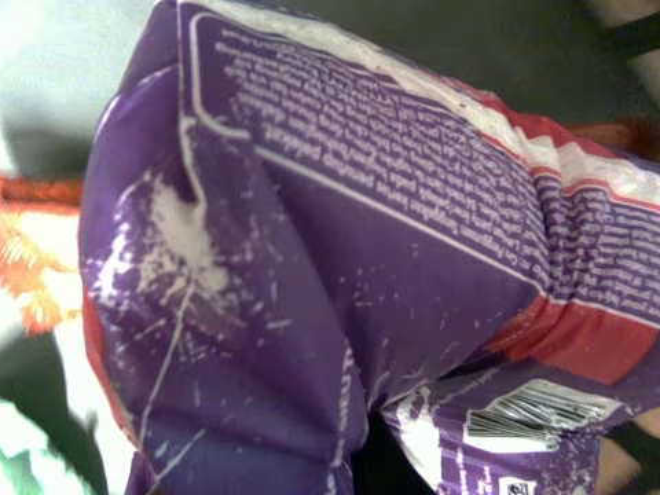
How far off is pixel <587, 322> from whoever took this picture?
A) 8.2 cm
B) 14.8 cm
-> A)
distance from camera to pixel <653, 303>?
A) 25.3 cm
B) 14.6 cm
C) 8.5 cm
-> C)
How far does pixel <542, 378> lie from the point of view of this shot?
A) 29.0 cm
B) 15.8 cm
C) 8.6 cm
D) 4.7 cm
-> C)
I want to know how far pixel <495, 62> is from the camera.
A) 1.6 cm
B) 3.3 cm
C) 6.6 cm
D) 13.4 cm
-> D)
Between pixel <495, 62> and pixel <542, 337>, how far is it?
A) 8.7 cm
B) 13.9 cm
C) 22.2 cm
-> A)
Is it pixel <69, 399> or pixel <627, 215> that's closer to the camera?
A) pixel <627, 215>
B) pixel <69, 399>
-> A)
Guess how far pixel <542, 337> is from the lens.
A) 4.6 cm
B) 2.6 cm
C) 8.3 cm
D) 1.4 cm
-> C)
